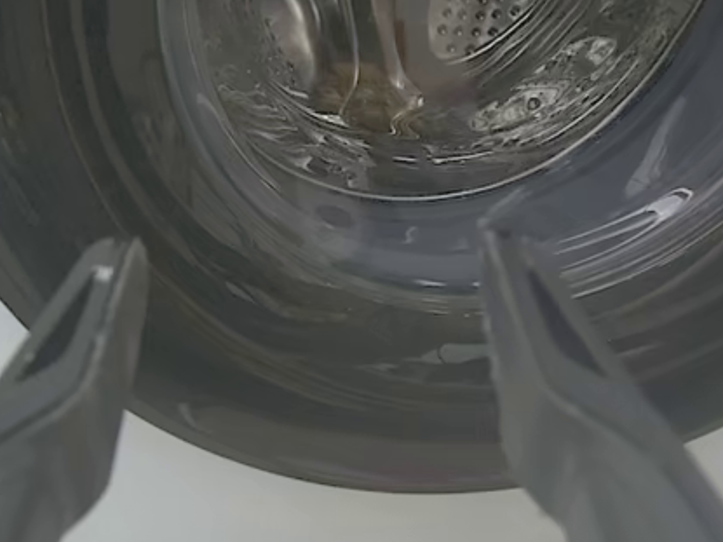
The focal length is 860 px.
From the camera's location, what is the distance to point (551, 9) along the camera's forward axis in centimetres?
41.0

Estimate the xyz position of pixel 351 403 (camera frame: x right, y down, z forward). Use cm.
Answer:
(-0.6, 6.6, 43.4)

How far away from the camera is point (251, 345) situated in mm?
407

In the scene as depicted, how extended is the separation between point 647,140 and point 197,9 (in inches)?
9.56

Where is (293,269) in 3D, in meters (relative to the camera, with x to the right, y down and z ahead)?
(-0.033, -0.001, 0.405)

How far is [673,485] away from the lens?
70mm

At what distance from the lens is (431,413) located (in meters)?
0.445

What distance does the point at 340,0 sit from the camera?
384 millimetres

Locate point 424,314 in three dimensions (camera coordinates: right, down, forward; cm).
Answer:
(3.1, 2.1, 43.2)

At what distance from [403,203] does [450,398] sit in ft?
0.337

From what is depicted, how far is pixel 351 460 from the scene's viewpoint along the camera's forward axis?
447 mm

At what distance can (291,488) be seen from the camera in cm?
50.8

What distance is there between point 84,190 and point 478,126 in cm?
20.2

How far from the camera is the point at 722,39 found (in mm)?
418

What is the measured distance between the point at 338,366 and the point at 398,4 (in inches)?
6.97

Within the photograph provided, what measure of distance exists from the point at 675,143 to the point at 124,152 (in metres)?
0.276

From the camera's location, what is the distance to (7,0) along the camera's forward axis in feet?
0.967
